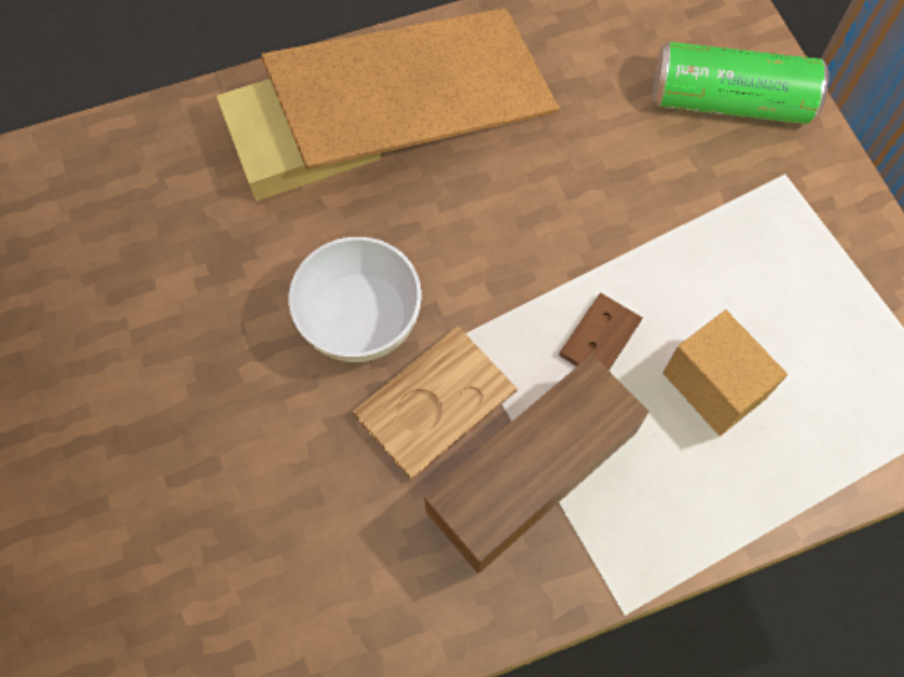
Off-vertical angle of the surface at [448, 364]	90°
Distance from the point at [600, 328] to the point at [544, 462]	13.3 centimetres
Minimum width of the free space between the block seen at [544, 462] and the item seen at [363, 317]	10.1 centimetres
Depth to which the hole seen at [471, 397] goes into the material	0.3 centimetres
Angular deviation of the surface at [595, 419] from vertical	90°
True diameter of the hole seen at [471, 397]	1.7 centimetres
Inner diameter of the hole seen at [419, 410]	3.3 centimetres
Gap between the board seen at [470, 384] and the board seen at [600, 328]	4.3 centimetres
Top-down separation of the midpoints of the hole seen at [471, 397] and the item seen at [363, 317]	11.0 centimetres
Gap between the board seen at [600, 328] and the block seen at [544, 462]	0.5 centimetres
